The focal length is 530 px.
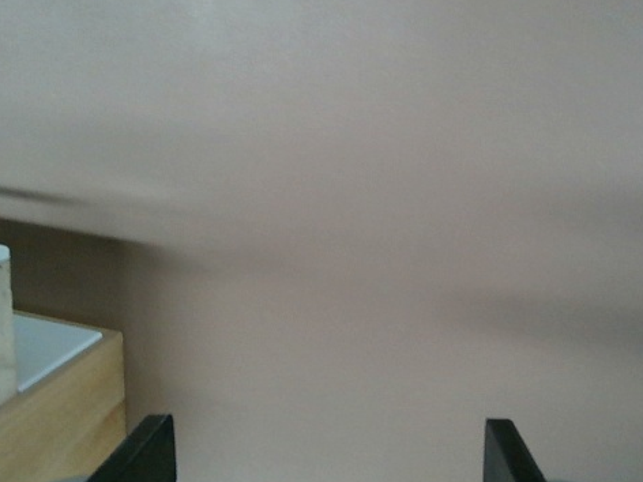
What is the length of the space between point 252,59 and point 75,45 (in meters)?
0.155

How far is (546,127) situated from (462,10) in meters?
0.105

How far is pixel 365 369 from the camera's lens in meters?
0.472

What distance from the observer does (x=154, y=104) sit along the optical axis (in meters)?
0.451

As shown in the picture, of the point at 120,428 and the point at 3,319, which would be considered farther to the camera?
the point at 120,428

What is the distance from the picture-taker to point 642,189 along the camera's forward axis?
1.217 ft

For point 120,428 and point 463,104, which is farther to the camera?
point 120,428

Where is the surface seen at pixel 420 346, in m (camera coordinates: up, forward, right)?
(-0.091, 0.452, 0.086)

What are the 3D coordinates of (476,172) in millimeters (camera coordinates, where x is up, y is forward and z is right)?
(53, 399, 120)

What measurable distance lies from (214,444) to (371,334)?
20.8 cm

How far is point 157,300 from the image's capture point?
50.5 cm

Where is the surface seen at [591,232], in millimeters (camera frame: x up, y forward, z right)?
(7, 389, 209)

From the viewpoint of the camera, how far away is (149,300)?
1.665ft

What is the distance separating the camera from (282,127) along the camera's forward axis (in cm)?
42.9

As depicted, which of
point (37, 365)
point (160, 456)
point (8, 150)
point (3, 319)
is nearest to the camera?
point (160, 456)

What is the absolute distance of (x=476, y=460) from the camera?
46.9 cm

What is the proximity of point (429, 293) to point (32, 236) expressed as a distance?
14.76 inches

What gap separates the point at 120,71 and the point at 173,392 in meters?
0.302

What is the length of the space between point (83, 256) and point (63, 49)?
18.3 centimetres

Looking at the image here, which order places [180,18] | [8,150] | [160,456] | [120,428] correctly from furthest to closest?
[120,428] > [8,150] > [180,18] > [160,456]

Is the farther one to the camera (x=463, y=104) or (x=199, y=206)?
(x=199, y=206)

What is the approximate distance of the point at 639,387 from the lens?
41.3 centimetres

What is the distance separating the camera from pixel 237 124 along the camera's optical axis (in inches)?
17.23
